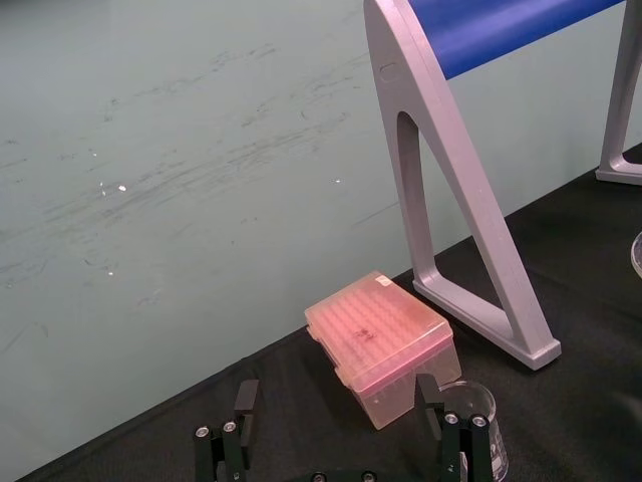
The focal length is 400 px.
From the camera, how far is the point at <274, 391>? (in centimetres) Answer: roughly 35.9 centimetres
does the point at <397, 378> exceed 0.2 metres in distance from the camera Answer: yes
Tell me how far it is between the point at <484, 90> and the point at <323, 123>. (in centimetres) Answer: roughly 31.4 centimetres
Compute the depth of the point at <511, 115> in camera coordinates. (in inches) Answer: roughly 30.1 inches
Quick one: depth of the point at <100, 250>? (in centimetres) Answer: roughly 62.2 centimetres
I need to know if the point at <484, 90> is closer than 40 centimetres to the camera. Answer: no
